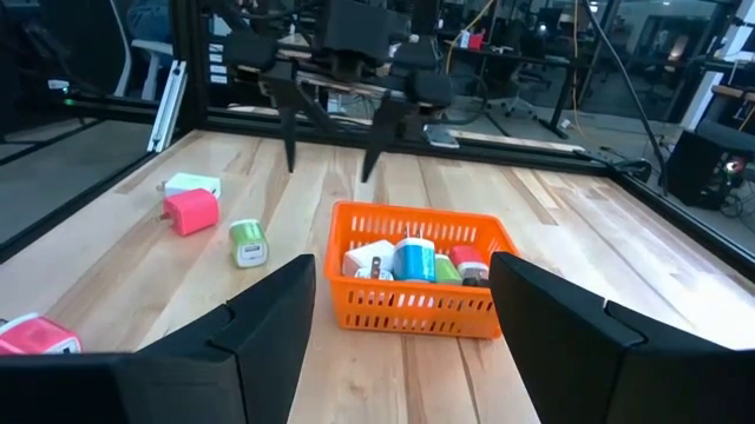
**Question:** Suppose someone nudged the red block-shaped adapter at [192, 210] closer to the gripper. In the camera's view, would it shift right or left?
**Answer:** Right.

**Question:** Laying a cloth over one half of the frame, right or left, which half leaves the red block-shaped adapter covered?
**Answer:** Left.

